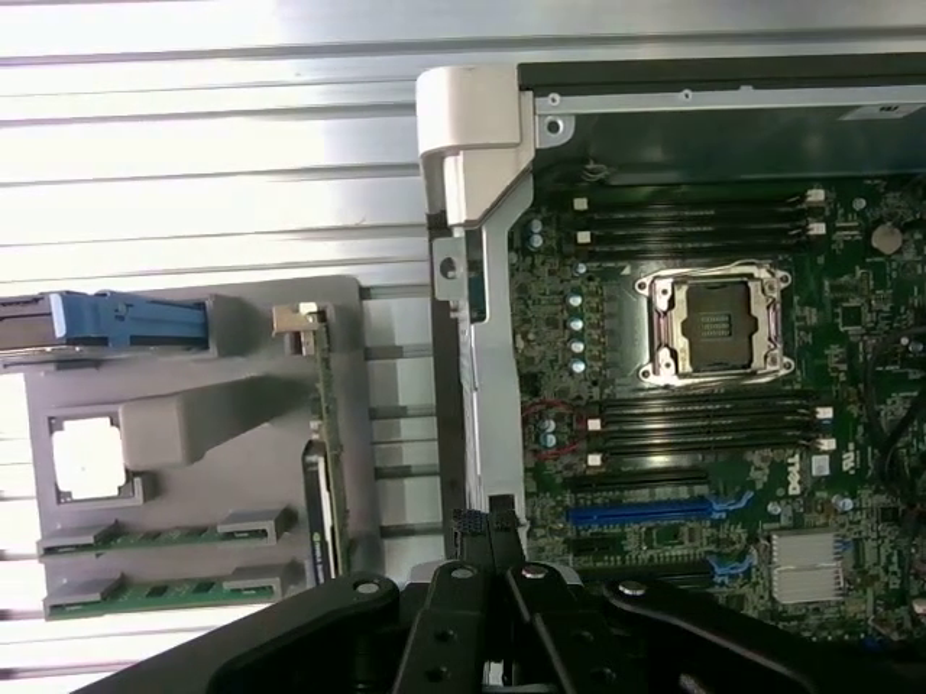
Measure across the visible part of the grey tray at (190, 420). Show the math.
Actual span ≈ 21.7 cm
Edge pixels: (35, 455), (369, 427)
Span in pixels = sqrt((369 - 35)^2 + (455 - 427)^2) = 335 px
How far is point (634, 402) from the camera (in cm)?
36.2
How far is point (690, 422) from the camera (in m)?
0.364
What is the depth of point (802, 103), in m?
0.212
